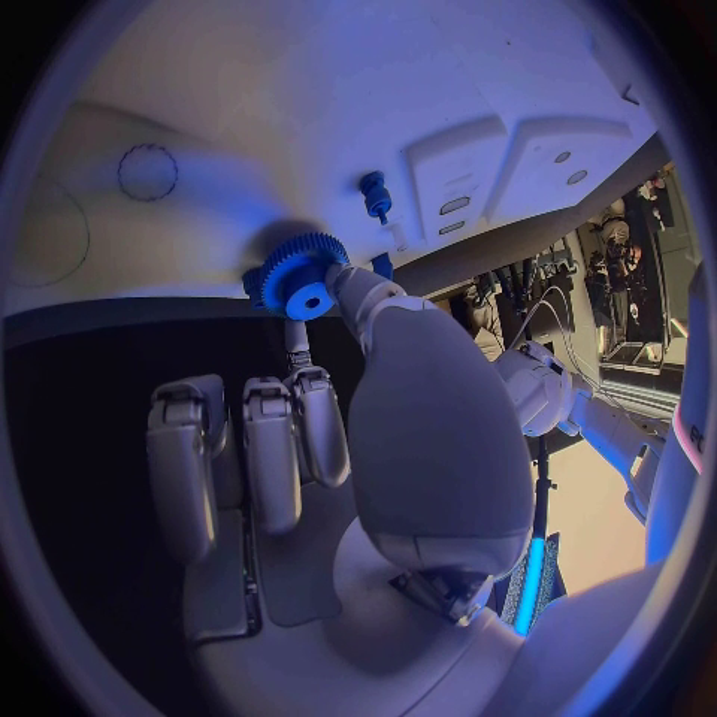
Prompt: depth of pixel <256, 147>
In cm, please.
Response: 5.3

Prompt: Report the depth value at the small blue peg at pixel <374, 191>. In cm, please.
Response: 9.0

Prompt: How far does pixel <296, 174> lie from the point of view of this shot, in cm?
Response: 7.4

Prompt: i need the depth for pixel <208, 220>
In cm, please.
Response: 7.4

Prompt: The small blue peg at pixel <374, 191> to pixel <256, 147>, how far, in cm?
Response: 6.0

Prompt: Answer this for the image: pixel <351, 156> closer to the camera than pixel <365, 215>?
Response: yes

